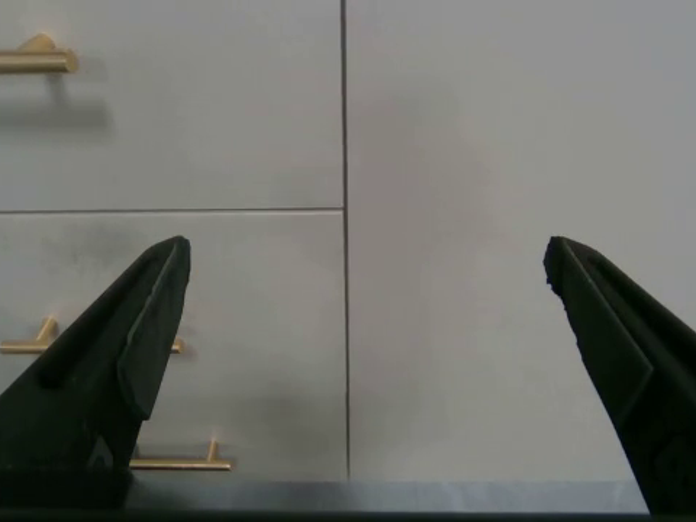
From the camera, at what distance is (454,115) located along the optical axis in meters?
0.244

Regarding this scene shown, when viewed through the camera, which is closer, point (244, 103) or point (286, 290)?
point (244, 103)

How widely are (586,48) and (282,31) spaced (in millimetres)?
140

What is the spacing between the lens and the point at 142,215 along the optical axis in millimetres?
288

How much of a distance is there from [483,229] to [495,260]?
0.032 meters

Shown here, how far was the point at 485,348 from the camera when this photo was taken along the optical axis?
403 mm

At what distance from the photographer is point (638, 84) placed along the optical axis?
23.4cm

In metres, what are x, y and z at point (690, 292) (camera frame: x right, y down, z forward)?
(0.254, 0.023, 0.356)

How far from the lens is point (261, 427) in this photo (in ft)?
1.662

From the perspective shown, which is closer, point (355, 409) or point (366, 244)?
point (366, 244)

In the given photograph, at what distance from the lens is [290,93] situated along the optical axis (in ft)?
0.766

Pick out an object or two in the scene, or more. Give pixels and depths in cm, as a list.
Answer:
- drawer fronts (164, 145): 25.3 cm

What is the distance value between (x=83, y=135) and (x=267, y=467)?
1.553 ft

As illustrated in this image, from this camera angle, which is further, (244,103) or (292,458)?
(292,458)

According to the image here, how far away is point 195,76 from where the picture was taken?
226 mm

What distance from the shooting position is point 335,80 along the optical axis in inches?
9.03

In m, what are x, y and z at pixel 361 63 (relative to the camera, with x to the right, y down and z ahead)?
(0.006, -0.094, 0.224)

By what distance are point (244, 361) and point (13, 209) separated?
0.207 meters
